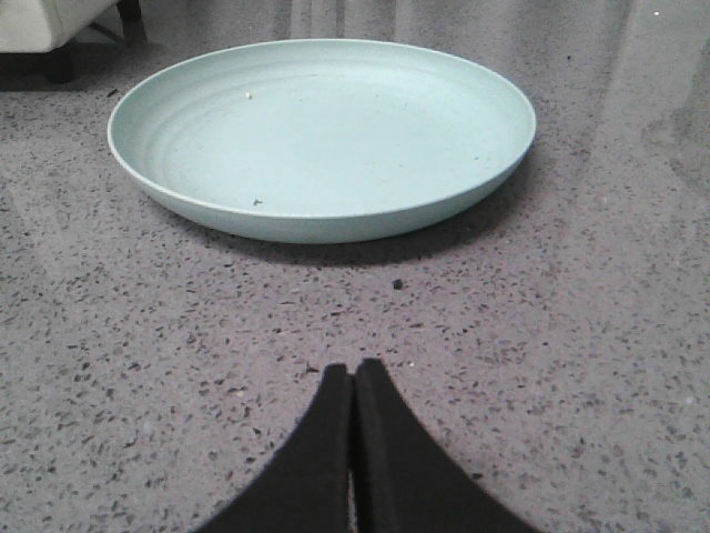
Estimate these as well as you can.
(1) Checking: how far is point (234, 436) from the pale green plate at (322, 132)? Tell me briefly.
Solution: Straight line: 18.6 cm.
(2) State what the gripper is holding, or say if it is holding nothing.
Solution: nothing
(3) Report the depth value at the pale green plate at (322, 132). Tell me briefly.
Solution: It's 29.6 cm away.
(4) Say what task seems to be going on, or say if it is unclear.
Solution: unclear; possibly approaching an empty plate
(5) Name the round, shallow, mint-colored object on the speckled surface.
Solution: a plate
